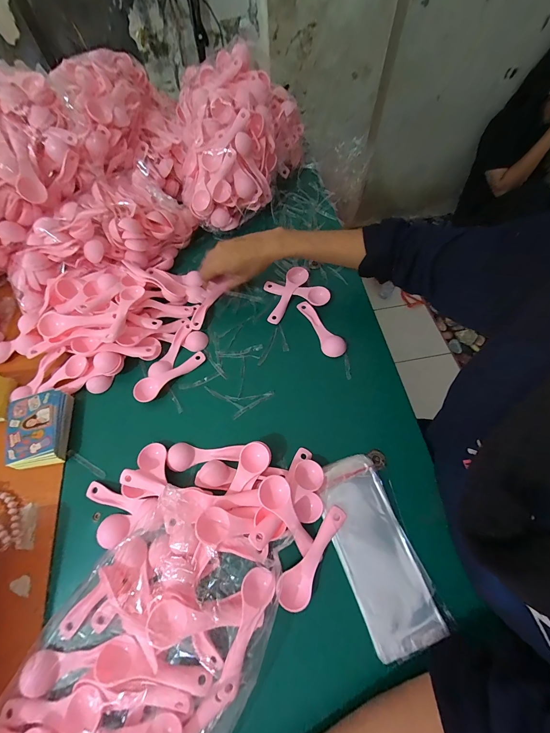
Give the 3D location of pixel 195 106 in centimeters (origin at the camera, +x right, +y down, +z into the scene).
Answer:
(-14.4, -47.2, 50.8)

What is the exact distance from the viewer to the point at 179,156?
54.3cm

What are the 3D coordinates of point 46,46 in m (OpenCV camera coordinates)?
(-0.702, -0.984, 0.860)

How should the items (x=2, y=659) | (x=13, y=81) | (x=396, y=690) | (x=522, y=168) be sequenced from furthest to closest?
1. (x=522, y=168)
2. (x=13, y=81)
3. (x=2, y=659)
4. (x=396, y=690)

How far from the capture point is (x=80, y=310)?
0.40m

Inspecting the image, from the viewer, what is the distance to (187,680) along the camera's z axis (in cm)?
27.5

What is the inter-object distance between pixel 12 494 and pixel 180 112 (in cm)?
68.6

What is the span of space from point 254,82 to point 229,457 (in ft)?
2.12

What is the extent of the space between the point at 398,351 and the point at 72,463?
122.1 cm

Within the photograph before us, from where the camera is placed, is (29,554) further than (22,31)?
No

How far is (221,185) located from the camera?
485 millimetres

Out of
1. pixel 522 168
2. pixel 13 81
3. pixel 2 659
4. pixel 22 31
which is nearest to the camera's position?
pixel 2 659

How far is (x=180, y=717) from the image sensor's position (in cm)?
26.6

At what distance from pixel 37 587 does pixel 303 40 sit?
142.0cm

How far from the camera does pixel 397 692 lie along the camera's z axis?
25.7 cm

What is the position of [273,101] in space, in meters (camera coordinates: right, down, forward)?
(-0.003, -0.522, 0.553)

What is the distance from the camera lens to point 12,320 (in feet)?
1.60

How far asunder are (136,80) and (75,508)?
2.571 ft

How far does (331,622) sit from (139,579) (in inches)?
8.24

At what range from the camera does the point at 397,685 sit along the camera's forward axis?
266 millimetres

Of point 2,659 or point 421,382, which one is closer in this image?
point 2,659

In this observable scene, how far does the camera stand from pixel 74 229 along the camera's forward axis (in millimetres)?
433
